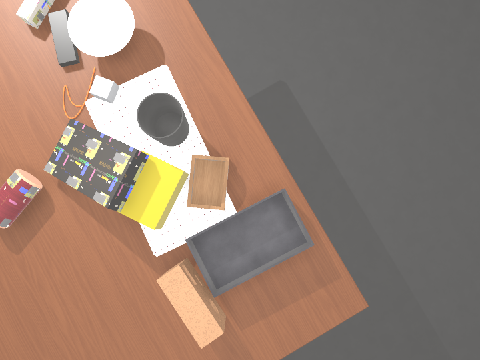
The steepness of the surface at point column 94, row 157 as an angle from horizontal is 26°.
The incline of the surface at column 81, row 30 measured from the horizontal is 62°.
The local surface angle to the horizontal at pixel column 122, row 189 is 64°.
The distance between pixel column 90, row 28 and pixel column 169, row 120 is 28.0 cm.
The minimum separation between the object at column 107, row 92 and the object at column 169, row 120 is 10.8 cm.
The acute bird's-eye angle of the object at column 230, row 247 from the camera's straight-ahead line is 62°.
